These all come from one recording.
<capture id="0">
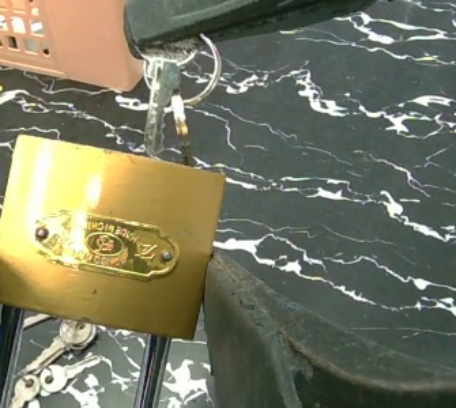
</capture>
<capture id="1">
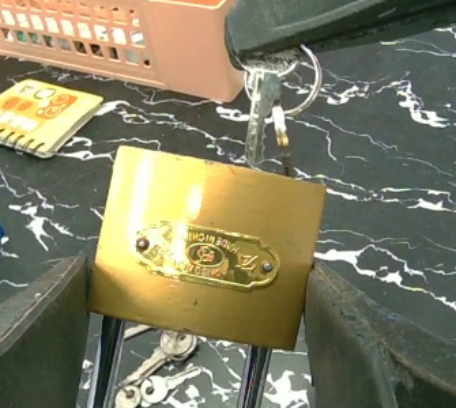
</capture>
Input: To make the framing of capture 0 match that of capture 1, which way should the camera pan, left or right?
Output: Left.
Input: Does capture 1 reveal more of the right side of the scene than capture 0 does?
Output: No.
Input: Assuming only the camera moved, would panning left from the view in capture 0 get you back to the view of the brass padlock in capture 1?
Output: Yes.
